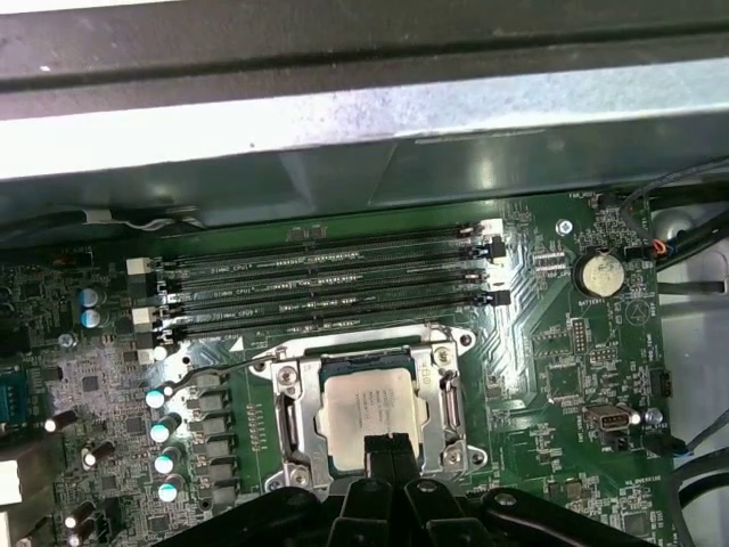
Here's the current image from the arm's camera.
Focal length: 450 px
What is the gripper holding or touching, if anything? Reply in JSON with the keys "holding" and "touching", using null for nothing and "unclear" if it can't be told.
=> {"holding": null, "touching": "unclear"}
how far away is the coin battery seen at <597, 275> from the object seen at <445, 401>
(Unit: millimeters) Say it as you would aloud.
=> Ninety millimetres.
Is the width of the coin battery seen at <597, 275> above 40 millimetres? Return a boolean.
=> False
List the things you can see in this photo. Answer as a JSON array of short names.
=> ["green circuit board", "processor", "processor socket frame", "memory slots", "coin battery", "capacitors", "black cables", "metal case", "black gripper"]
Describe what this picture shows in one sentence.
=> A black gripper reaches over a processor in its socket on a green computer motherboard, which sits inside a metal case.
